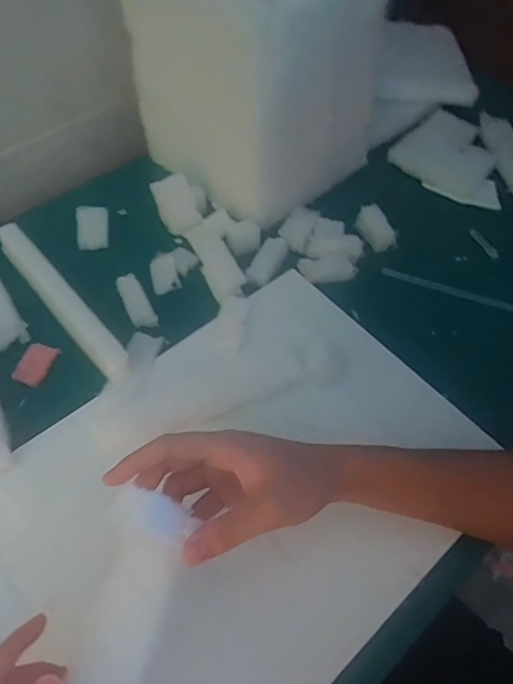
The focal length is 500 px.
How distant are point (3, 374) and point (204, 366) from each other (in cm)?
18.8

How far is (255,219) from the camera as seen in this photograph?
558mm

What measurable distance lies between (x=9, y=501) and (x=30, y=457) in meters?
0.037

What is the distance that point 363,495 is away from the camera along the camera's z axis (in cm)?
35.6

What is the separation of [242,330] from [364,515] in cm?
20.4

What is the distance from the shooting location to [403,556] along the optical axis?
0.393 metres

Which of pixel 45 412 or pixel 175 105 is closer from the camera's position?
pixel 45 412

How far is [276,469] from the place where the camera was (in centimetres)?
32.5

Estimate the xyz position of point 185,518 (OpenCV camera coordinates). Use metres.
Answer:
(-0.044, 0.110, 0.310)

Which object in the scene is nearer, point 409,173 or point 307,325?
point 307,325

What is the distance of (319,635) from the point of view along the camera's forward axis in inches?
15.02

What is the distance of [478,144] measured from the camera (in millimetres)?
674

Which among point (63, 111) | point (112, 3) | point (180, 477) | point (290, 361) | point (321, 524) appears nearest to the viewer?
point (180, 477)

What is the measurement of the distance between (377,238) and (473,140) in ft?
0.765

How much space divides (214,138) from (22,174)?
257 millimetres

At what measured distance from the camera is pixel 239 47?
17.89 inches

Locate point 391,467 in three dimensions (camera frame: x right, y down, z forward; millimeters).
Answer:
(98, 91, 359)

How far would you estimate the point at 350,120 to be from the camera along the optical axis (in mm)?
573

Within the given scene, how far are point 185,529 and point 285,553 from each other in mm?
126

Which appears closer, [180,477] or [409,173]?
[180,477]

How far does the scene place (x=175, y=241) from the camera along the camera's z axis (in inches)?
23.02

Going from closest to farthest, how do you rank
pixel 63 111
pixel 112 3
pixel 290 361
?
pixel 290 361 < pixel 112 3 < pixel 63 111

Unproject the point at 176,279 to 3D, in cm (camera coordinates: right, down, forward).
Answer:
(-8.6, -6.8, 54.6)
